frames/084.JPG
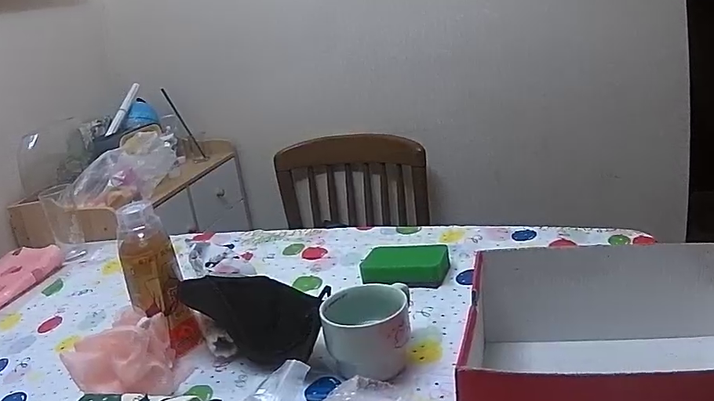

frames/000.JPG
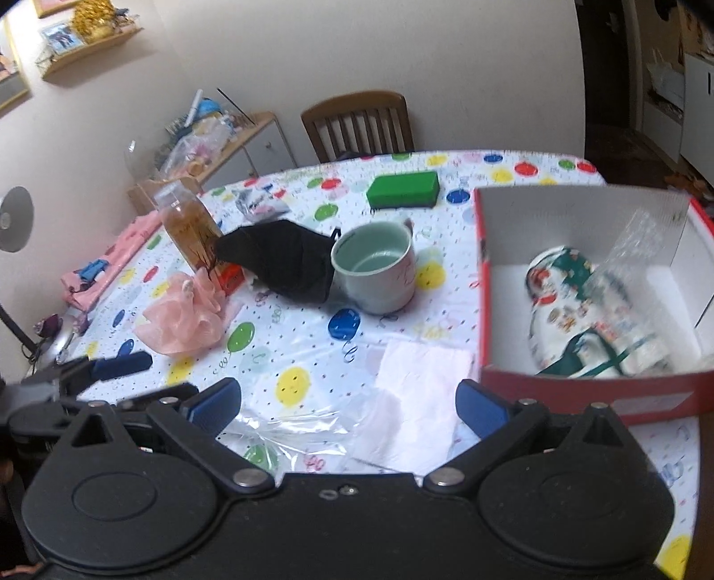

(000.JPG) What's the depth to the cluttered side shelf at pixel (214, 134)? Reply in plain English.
Its depth is about 92.0 centimeters.

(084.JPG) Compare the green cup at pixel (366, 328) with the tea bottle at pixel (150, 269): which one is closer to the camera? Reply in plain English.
The green cup is nearer the lens.

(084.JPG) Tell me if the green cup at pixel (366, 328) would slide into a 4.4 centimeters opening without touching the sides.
no

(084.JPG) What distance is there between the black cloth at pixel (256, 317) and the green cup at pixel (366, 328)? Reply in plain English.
Estimated: 16.4 centimeters.

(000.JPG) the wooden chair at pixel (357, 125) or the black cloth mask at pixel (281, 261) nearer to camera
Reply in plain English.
Looks like the black cloth mask.

